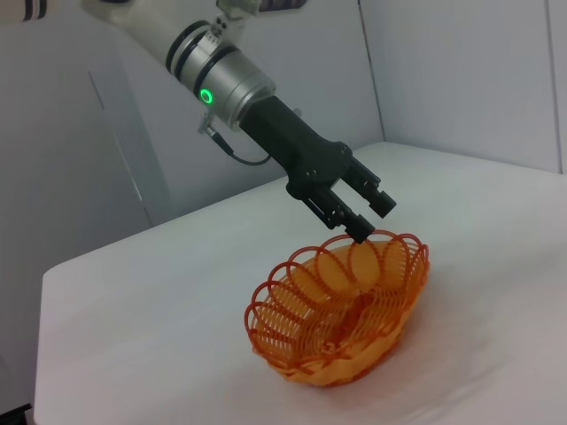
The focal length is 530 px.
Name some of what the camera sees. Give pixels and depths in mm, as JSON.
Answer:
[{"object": "basket", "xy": [341, 308], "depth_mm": 463}]

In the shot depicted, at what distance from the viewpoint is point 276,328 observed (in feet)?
1.452

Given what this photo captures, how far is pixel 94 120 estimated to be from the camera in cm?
111.8

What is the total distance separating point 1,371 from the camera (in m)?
1.256

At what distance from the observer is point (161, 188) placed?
91.9 centimetres

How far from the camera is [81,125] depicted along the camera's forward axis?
1.113m

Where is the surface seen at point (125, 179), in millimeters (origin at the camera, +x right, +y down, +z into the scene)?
(-358, -75, 1175)

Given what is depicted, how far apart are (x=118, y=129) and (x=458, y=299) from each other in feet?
2.760

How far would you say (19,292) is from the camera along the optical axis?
1168 millimetres

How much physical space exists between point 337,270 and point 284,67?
495mm

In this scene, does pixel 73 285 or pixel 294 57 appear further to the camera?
pixel 294 57

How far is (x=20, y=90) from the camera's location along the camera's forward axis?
1055 millimetres

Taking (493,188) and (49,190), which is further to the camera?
(49,190)

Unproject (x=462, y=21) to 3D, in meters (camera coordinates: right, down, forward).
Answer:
(0.214, -0.237, 0.666)

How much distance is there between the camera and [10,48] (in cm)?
102.8

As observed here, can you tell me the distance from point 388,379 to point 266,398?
0.089 m

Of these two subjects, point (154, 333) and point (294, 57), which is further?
point (294, 57)

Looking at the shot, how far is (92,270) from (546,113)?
601 mm
